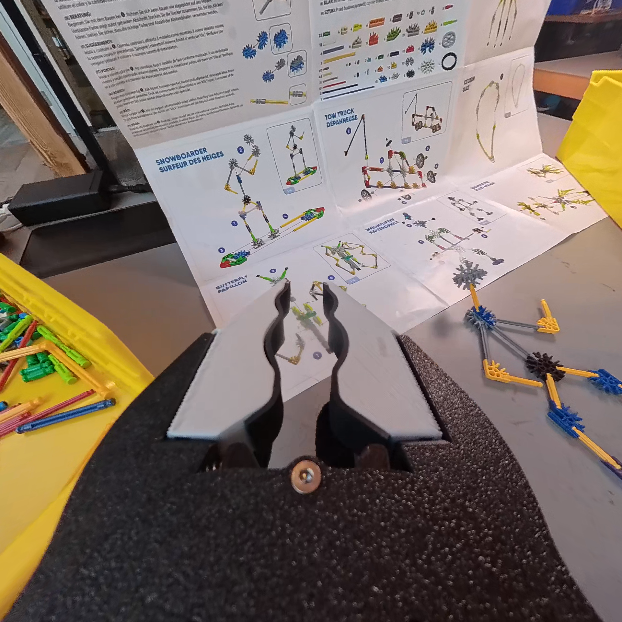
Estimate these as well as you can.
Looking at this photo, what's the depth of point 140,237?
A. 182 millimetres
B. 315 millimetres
B. 315 millimetres
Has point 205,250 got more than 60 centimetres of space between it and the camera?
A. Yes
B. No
B. No
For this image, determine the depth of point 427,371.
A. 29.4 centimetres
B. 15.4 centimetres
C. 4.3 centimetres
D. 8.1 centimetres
D. 8.1 centimetres
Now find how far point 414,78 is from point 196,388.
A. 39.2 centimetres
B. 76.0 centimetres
A. 39.2 centimetres
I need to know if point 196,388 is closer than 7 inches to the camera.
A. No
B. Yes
B. Yes
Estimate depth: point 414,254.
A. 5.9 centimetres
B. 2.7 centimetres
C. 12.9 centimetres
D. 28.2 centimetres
D. 28.2 centimetres
